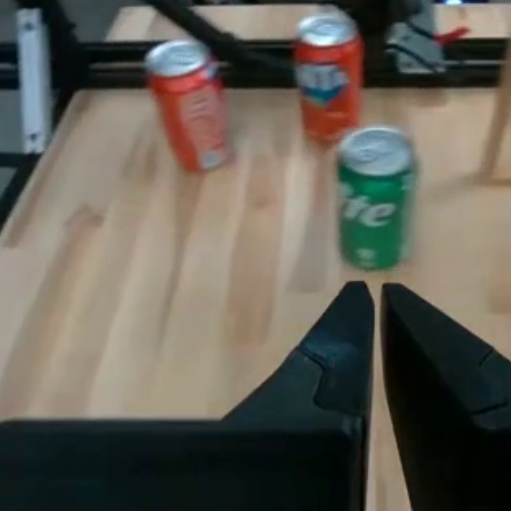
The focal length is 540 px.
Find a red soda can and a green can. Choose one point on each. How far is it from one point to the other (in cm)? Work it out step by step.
Red soda can: at (179, 64), depth ≈ 47.4 cm
Green can: at (377, 151), depth ≈ 39.5 cm
Gap in the image plane ≈ 19.0 cm
Depth gap = 47.4 − 39.5 = 7.9 cm
Straight-line distance = √(gap in the image plane² + depth gap²) = √(19.0² + 7.9²) = 20.6 cm
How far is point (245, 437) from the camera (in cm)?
3.5
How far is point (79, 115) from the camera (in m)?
0.626
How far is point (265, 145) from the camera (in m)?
0.581
